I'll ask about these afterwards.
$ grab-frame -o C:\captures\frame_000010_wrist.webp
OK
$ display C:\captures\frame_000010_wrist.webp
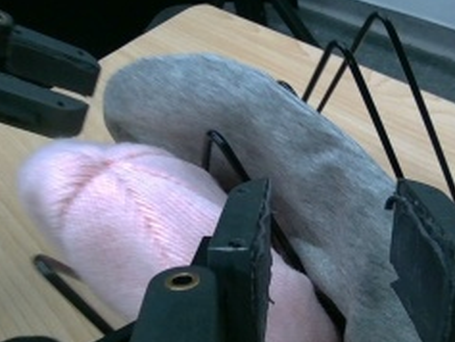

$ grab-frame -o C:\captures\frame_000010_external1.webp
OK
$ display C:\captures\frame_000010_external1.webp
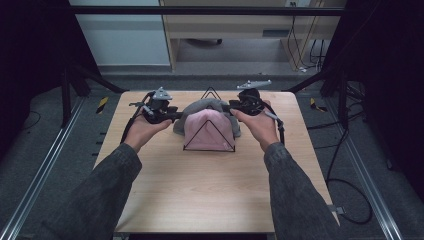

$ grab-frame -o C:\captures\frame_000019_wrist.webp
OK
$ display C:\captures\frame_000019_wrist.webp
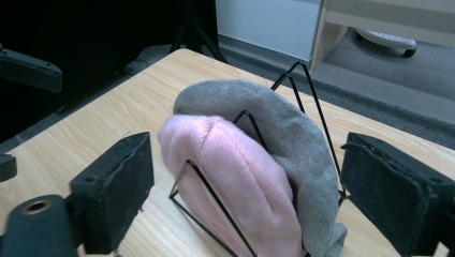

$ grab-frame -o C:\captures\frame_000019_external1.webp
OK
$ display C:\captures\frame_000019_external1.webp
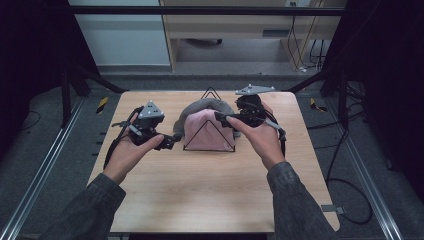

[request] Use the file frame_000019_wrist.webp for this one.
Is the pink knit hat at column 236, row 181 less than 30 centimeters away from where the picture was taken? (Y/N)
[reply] Y
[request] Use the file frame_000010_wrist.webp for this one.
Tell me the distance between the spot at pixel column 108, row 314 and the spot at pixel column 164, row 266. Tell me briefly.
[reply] Best guess: 22.3 centimeters.
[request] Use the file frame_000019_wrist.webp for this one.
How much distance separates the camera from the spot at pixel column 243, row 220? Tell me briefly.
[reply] 18.5 centimeters.
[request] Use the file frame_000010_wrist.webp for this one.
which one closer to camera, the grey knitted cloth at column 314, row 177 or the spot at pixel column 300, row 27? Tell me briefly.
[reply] Looks like the grey knitted cloth at column 314, row 177.
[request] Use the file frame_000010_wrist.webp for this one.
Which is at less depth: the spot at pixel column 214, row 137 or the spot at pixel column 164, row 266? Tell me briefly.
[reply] the spot at pixel column 164, row 266
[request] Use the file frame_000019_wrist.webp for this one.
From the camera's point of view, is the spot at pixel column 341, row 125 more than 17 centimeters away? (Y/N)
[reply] Y
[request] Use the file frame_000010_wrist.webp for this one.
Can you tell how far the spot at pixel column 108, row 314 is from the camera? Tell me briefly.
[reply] Close to 31.1 centimeters.
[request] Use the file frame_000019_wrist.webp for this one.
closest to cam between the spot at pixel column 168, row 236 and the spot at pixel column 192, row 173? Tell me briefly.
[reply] The spot at pixel column 192, row 173, by the look of it.
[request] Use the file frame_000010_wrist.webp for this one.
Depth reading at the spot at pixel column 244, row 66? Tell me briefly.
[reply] The depth is 13.7 centimeters.
